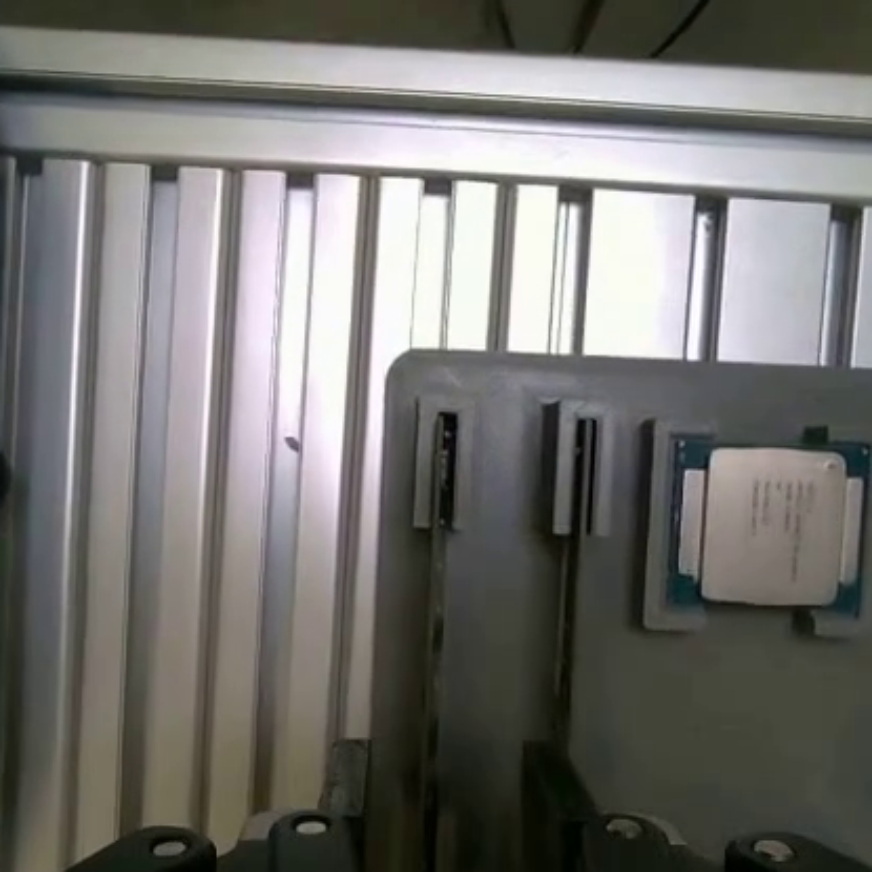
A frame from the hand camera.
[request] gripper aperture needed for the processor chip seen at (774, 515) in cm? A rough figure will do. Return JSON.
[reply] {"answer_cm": 4}
